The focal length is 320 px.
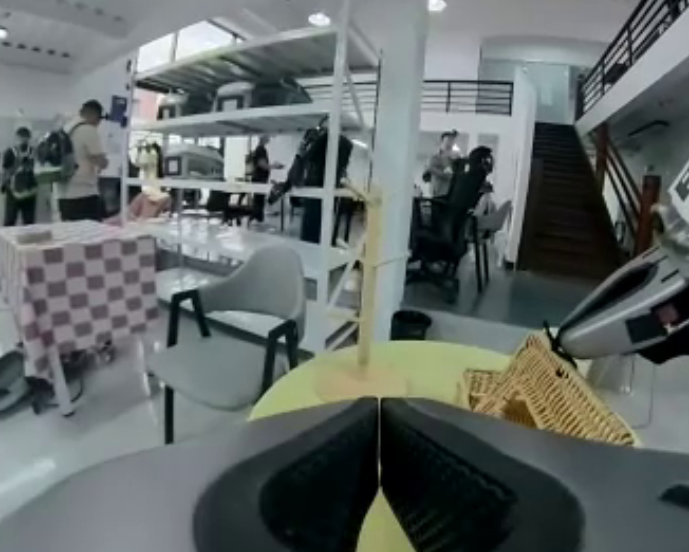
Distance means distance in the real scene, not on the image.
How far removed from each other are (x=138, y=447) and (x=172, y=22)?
355.2 centimetres

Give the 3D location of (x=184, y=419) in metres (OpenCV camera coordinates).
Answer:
(-0.736, 0.669, 1.363)

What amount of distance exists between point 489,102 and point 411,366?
7.750 meters

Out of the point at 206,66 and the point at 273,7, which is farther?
the point at 273,7

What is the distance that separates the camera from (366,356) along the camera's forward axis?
1.751ft

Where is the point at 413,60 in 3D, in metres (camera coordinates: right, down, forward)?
(0.377, -1.230, 1.546)

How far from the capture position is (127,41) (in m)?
2.727

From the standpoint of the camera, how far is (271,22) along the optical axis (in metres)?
5.839

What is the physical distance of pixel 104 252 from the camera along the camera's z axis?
1.252m

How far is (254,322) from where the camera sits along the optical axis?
2024mm

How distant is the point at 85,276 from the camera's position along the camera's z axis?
1.191 meters

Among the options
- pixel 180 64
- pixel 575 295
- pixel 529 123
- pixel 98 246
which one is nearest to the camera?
pixel 98 246

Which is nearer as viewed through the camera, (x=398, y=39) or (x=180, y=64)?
(x=398, y=39)

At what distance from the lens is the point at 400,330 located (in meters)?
1.956

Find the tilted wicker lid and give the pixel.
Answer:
[556,390]

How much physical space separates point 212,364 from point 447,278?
1.994 m

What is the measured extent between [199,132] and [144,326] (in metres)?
1.542

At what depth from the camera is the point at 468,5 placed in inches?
207.64
